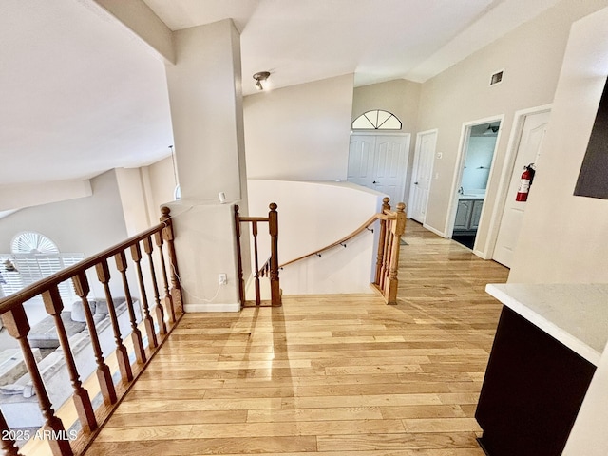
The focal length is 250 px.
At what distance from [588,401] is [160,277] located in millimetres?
6983

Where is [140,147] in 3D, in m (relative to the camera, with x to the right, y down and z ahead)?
(-2.65, -1.30, 4.02)

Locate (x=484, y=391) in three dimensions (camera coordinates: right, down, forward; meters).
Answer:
(0.88, 0.80, 1.21)

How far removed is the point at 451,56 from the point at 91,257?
545 cm

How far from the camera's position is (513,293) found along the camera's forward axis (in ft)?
3.36

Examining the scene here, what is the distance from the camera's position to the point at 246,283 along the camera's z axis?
276 centimetres

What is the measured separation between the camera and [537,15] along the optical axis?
287 cm

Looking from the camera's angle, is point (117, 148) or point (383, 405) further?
point (117, 148)

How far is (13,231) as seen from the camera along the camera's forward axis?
5668 millimetres

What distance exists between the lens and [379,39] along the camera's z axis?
10.4ft

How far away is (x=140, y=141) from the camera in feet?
12.1

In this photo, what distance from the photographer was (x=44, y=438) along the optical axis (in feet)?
3.64

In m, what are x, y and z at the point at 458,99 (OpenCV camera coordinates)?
(2.68, -2.24, 4.32)

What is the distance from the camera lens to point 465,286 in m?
2.89

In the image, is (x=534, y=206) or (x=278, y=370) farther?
(x=534, y=206)

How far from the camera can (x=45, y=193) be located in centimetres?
397

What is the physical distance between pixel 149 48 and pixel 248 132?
303 centimetres

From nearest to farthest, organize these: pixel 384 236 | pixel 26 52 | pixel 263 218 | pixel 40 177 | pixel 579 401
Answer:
pixel 579 401
pixel 26 52
pixel 263 218
pixel 384 236
pixel 40 177

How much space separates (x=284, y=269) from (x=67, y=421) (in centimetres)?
327

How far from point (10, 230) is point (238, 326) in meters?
7.13

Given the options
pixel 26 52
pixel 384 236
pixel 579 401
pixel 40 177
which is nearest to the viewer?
pixel 579 401

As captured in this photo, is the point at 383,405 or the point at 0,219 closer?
the point at 383,405

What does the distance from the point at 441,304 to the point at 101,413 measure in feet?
9.00
